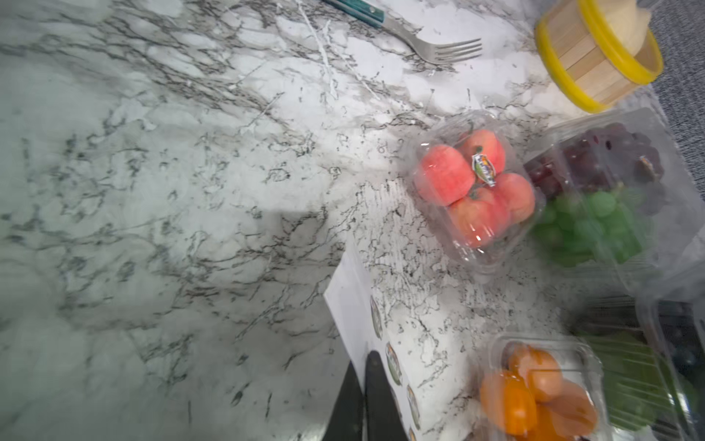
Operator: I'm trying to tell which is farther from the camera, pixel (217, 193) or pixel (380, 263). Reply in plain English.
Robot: I think pixel (380, 263).
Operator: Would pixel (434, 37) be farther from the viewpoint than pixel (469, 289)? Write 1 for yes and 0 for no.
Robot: 1
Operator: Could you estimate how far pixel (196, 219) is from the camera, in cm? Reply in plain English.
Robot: 13.4 cm from the camera.
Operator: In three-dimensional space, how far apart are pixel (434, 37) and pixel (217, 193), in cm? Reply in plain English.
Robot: They're about 26.0 cm apart.
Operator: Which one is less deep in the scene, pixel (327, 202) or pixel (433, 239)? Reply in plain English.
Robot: Looks like pixel (327, 202).
